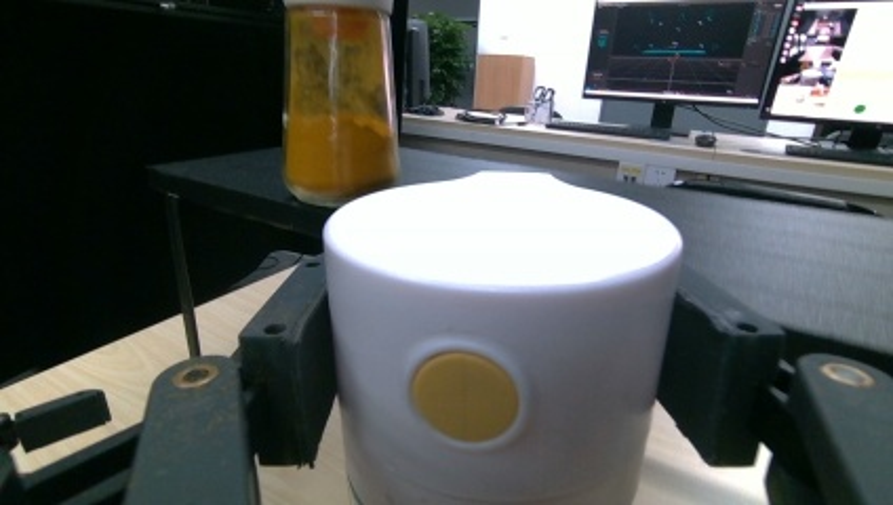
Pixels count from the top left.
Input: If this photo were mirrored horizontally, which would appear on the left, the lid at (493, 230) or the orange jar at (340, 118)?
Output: The lid
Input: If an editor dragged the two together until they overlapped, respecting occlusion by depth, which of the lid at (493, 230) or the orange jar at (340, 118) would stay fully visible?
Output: The lid
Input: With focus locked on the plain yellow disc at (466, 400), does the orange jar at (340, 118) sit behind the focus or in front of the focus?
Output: Behind the focus
